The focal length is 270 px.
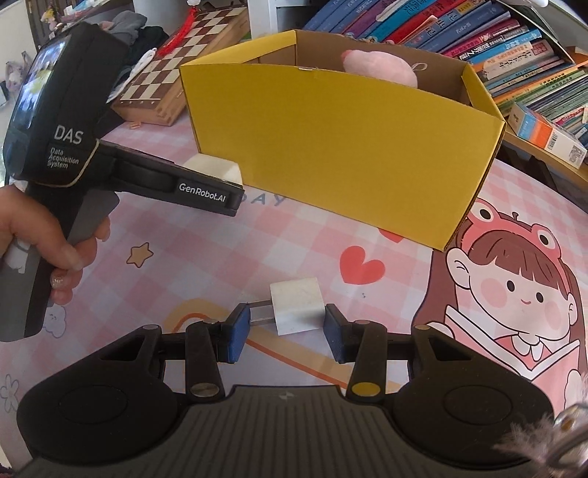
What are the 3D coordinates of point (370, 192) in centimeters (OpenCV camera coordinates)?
(6.2, -3.8, 18.9)

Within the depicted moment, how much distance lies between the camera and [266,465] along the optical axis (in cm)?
3.5

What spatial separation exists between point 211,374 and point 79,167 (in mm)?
109

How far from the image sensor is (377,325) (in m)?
0.093

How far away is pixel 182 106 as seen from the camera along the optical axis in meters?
0.355

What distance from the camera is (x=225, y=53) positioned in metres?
0.209

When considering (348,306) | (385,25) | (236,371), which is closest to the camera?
(236,371)

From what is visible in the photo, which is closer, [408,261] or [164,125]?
[408,261]

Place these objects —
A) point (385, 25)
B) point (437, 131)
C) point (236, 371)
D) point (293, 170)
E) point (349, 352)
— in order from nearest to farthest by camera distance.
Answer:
point (349, 352)
point (437, 131)
point (236, 371)
point (293, 170)
point (385, 25)

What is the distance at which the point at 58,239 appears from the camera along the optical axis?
0.331 ft

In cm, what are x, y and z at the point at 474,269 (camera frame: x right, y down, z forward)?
(15.3, 2.0, 18.2)

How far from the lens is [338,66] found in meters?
0.303

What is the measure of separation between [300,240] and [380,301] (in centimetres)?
7.5

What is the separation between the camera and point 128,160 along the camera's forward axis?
11.5 centimetres

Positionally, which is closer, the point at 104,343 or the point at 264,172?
the point at 104,343

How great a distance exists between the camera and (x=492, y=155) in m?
0.120

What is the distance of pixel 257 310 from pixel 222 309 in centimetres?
4.3

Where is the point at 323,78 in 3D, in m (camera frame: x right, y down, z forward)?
(0.023, -0.097, 0.139)

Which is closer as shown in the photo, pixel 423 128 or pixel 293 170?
pixel 423 128

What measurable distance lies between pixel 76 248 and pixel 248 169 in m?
0.156

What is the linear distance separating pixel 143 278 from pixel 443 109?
9.13 inches

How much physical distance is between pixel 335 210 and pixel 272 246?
0.060 m

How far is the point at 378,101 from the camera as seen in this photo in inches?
5.27
